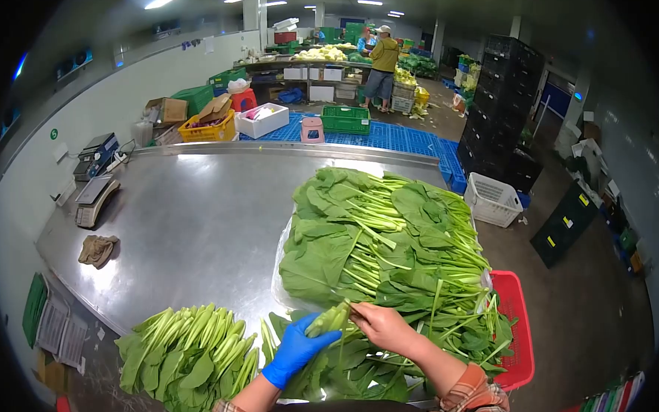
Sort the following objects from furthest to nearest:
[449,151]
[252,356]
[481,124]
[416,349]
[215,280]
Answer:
[449,151]
[481,124]
[215,280]
[252,356]
[416,349]

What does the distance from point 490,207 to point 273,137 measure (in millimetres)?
2533

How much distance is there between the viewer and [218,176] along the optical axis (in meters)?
0.998

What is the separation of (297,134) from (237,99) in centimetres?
101.8

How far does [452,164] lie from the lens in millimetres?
2391

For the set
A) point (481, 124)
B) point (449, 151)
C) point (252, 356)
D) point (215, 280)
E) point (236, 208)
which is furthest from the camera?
point (449, 151)

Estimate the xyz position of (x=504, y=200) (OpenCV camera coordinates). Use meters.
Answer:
(1.956, -0.092, 2.012)

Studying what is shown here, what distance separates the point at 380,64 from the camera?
124.41 inches

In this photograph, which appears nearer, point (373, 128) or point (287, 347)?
point (287, 347)

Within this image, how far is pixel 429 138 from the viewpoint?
283.9 centimetres

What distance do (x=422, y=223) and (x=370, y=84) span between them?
11.219ft

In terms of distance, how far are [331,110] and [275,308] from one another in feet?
9.126

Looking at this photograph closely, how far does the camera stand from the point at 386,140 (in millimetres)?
2635

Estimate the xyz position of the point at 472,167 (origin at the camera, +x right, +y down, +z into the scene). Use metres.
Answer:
(1.456, -0.409, 1.984)

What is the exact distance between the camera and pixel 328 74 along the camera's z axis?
3544 millimetres

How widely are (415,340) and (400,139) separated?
276.0 centimetres

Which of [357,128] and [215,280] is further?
[357,128]

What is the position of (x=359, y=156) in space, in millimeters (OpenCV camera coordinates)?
(151, -250, 1127)

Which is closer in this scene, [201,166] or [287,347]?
[287,347]

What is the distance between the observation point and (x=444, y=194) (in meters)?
0.656

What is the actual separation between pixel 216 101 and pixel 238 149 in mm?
1355

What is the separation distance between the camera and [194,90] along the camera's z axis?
2191 millimetres

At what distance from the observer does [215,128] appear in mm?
1904
